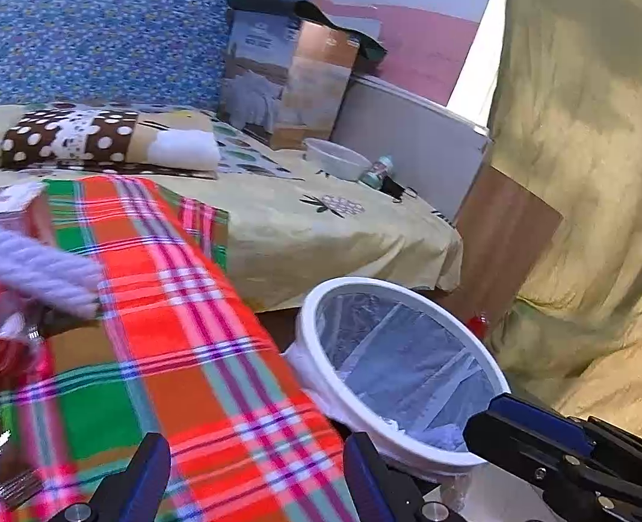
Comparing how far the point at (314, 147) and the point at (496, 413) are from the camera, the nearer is the point at (496, 413).
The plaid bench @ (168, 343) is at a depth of 22 cm.
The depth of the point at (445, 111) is 114 cm.
